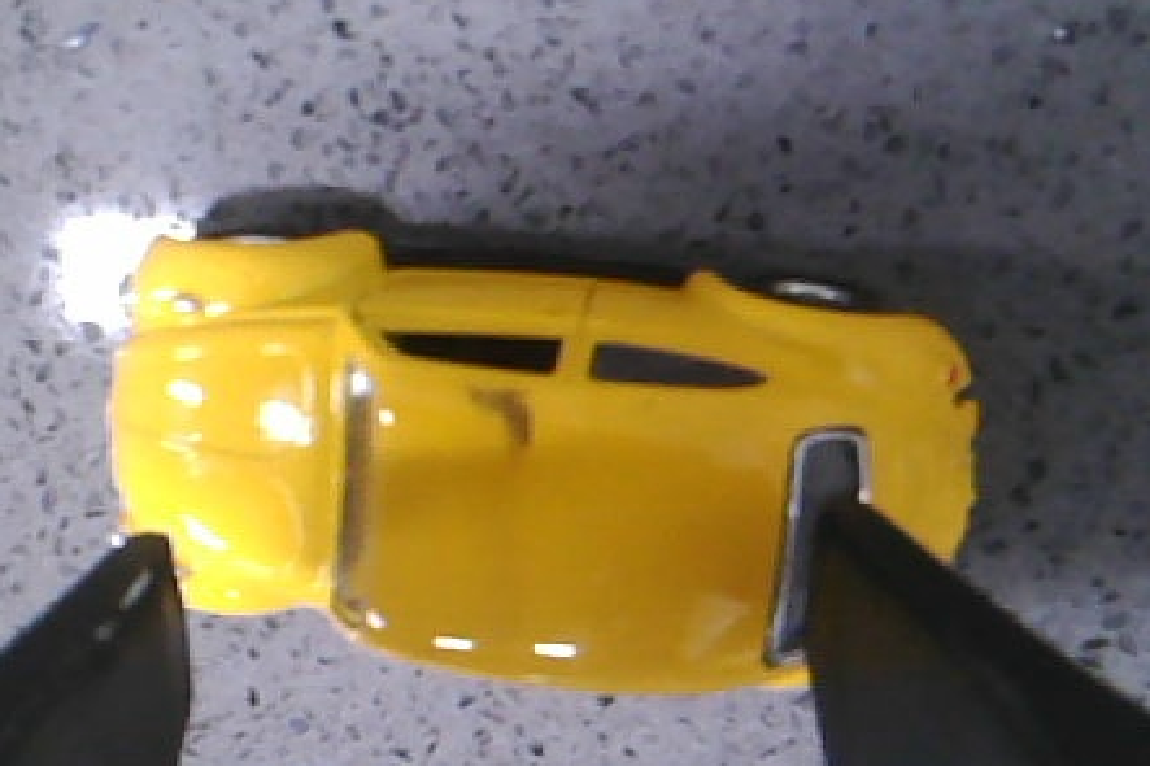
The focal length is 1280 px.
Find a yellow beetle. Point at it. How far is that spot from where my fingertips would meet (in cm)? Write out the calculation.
Where the fingertips would meet: pixel (518, 617), depth ~ 11.7 cm
Yellow beetle: pixel (530, 476), depth ~ 13.3 cm
Ahead = object depth - fingertip depth = 13.3 - 11.7 = 1.6 cm
Right of the fingertips ~ 0.2 cm
Down from the fingertips ~ -1.0 cm
Distance = sqrt(ahead**2 + right**2 + down**2) = sqrt(1.6**2 + 0.2**2 + (-1.0)**2) = 1.9 cm
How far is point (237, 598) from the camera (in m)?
0.15
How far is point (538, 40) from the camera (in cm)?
16.1
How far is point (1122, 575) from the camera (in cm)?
16.3
